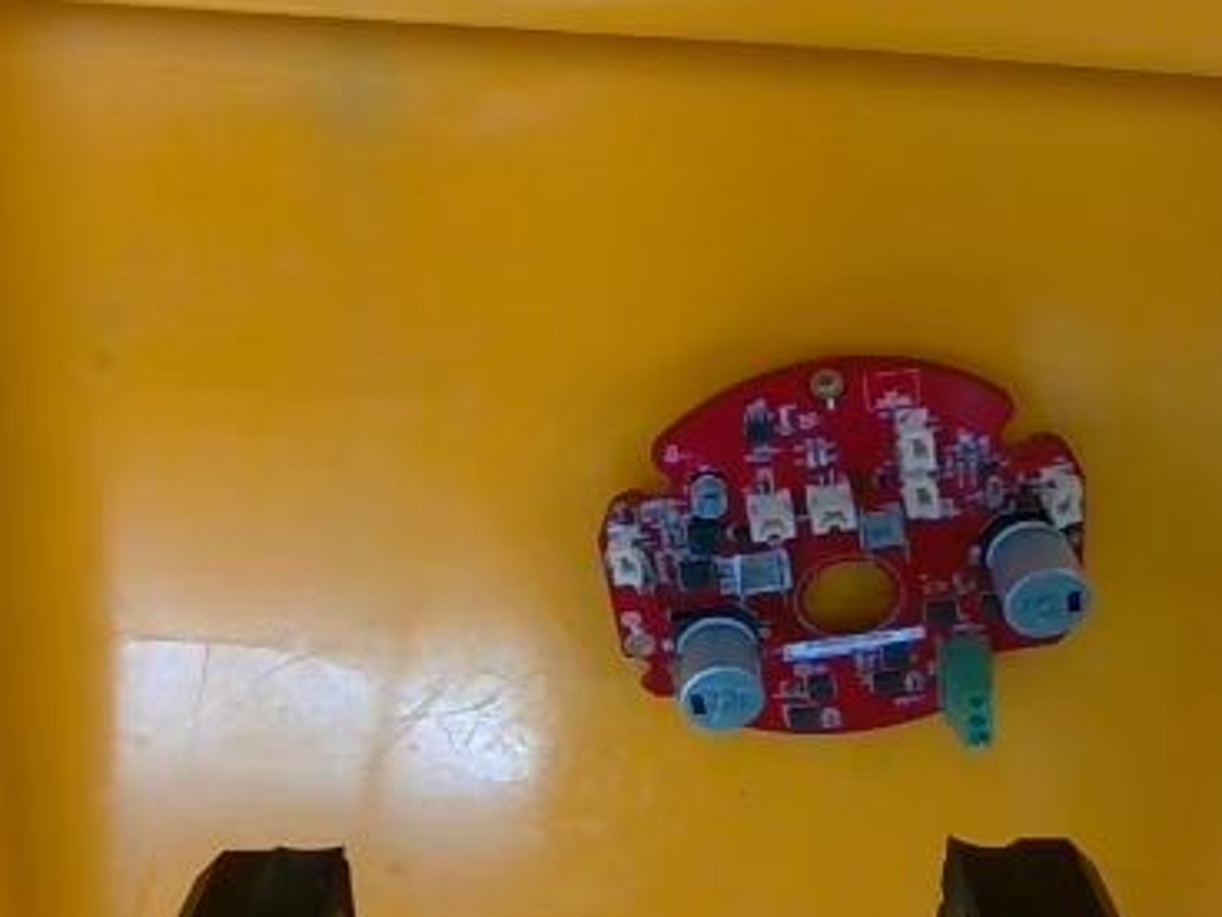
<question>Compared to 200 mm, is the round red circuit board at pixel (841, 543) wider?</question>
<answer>no</answer>
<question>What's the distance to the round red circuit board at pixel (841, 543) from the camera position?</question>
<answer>The round red circuit board at pixel (841, 543) sits about 0.249 m away.</answer>
